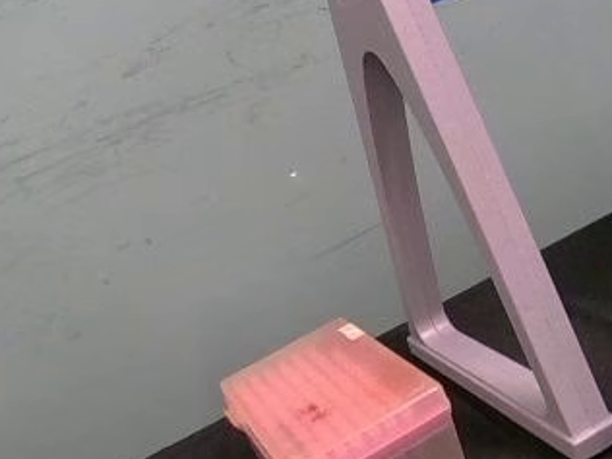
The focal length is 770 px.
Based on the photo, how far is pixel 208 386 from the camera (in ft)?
2.38

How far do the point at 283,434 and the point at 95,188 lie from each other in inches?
15.38

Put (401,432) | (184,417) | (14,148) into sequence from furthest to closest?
1. (184,417)
2. (14,148)
3. (401,432)

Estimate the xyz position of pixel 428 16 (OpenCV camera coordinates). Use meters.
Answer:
(0.045, -0.077, 0.289)

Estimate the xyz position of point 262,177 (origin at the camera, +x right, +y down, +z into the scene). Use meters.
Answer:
(-0.039, -0.046, 0.696)

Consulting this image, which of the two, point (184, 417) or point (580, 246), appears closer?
point (580, 246)

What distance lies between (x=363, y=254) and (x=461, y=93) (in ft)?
1.50

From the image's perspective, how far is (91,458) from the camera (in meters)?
0.71

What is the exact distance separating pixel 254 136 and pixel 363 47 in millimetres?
370

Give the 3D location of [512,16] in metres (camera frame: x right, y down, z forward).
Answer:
(0.193, -0.198, 0.743)

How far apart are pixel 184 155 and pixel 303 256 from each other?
0.15 meters

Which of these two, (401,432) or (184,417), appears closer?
(401,432)

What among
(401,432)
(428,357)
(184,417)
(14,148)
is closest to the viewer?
(401,432)

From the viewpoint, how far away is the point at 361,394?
314 millimetres

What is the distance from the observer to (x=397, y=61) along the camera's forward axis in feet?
0.97

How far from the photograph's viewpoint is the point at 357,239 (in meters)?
0.74

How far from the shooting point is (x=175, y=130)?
0.66 metres

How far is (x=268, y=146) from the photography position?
69.1 cm

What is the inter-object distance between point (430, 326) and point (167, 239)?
1.120ft

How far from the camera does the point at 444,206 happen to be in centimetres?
77.7

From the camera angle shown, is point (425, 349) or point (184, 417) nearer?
point (425, 349)

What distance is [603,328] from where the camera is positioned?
37.4 cm

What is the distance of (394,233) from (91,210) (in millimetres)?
354
